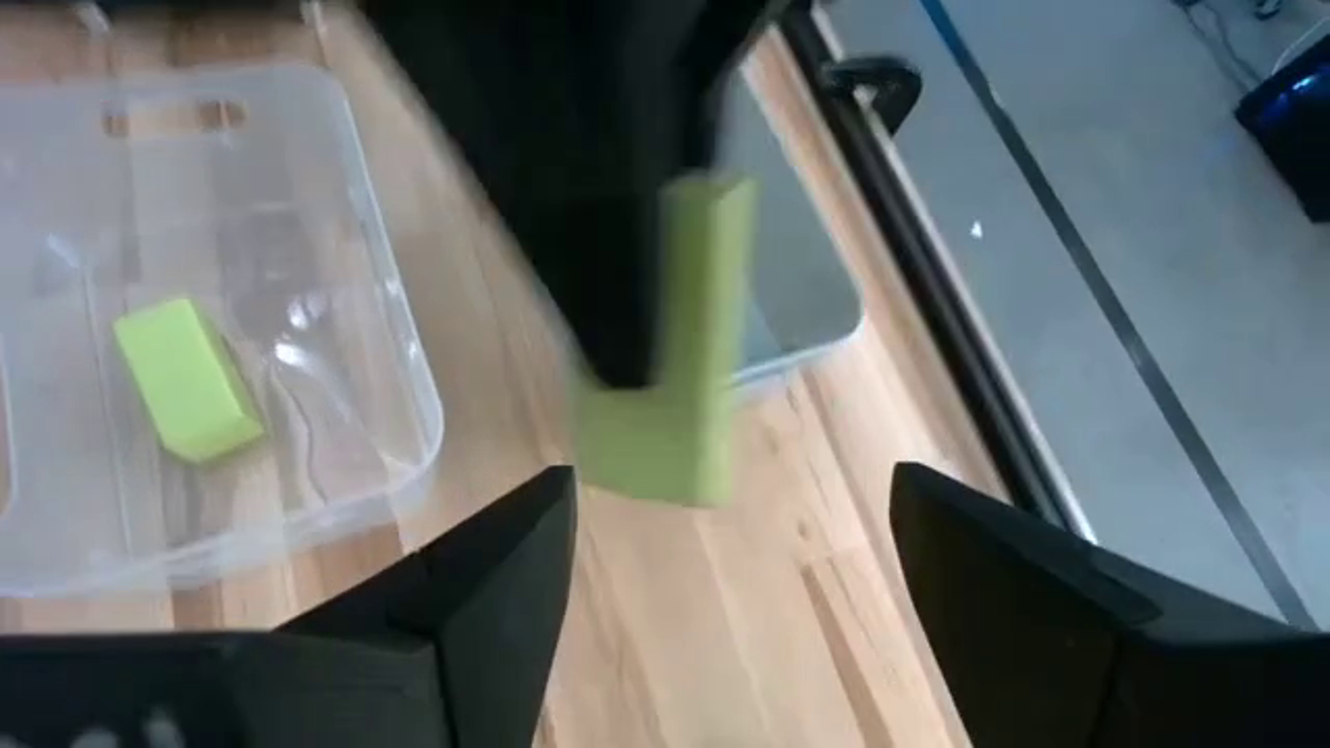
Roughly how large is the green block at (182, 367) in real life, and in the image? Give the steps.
Actual span ≈ 6.6 cm
Edge pixels: (156, 306), (220, 453)
Span in pixels = √((220 - 156)² + (453 - 306)²) = 160 px
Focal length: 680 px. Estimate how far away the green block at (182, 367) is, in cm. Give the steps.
Depth = focal length × actual span / span in pixels = 680 × 6.6 / 160 = 28.1 cm
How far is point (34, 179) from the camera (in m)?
0.323
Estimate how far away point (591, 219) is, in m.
0.091
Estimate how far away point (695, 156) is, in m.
0.124
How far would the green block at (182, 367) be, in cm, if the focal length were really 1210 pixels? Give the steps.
Depth = focal length × actual span / span in pixels = 1210 × 6.6 / 160 = 49.9 cm
